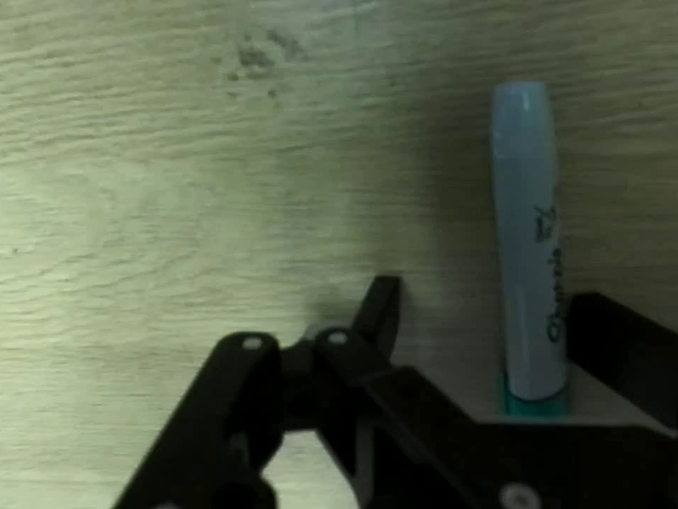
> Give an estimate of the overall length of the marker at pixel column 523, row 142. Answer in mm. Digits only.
87
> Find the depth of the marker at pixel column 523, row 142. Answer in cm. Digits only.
12
